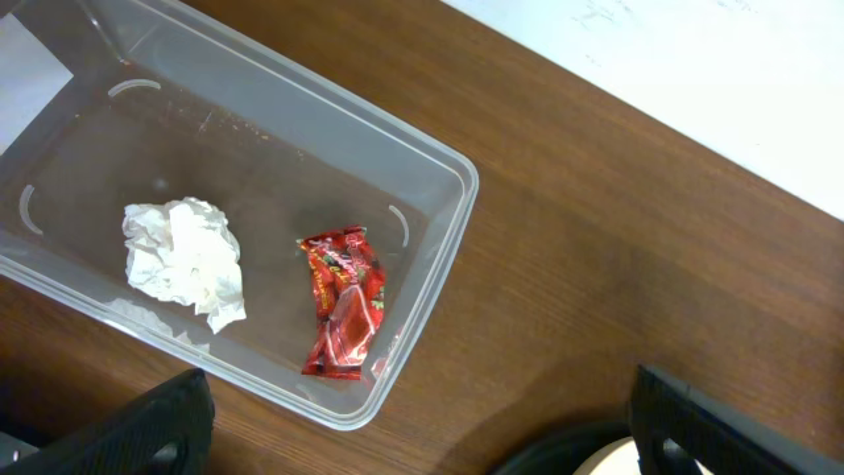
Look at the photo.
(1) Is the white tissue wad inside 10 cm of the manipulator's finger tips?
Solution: Nope
